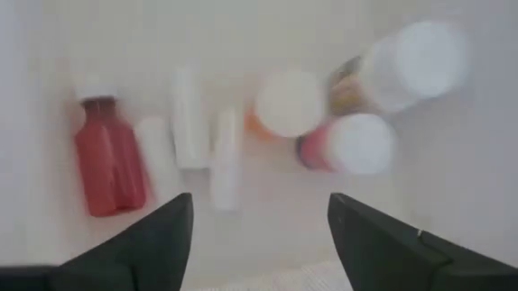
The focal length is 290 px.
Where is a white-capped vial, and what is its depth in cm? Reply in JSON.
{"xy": [410, 59], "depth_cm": 18.5}
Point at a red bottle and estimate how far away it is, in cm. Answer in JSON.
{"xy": [107, 167], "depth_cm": 22.2}
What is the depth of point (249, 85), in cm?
26.2
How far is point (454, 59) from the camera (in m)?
0.183
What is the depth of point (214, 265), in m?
0.255
